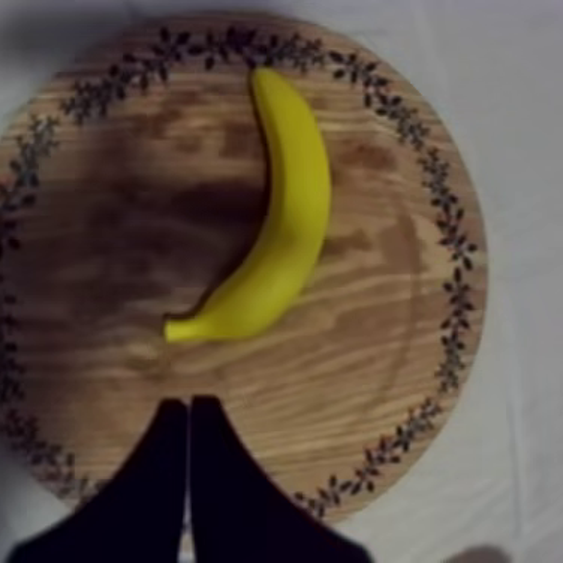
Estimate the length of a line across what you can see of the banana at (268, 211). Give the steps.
Physical size: about 12.7 cm
Edge pixels: (224, 339), (306, 103)
Apparent size = sqrt((306 - 224)^2 + (339 - 103)^2) = 250 px
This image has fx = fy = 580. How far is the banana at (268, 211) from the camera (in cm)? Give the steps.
Distance = focal length * physical size / apparent size = 580 * 12.7 / 250 = 29.5 cm
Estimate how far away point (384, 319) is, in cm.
33.1
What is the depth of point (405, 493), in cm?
35.7
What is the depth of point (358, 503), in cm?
33.4
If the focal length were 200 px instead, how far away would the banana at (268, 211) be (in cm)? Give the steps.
Distance = focal length * physical size / apparent size = 200 * 12.7 / 250 = 10.2 cm
